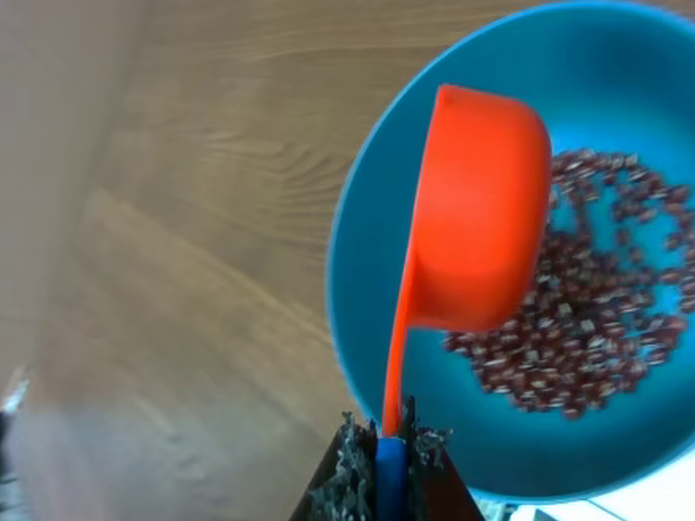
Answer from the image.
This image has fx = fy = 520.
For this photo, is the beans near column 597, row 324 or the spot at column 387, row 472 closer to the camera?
spot at column 387, row 472

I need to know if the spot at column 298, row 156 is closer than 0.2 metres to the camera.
No

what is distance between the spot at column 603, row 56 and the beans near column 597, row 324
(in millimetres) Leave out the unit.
101

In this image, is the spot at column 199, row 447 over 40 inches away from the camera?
No

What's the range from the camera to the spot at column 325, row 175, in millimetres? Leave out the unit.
414

